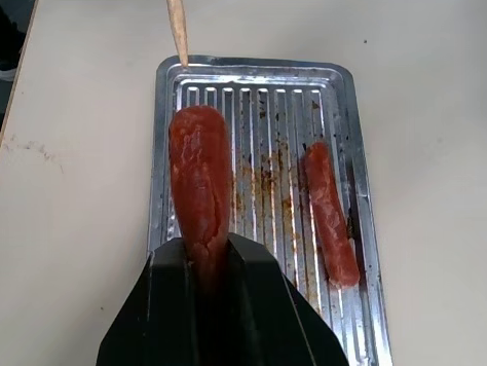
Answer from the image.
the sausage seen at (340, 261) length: 93 millimeters
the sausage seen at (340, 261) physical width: 18 millimeters
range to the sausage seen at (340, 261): 249 millimeters
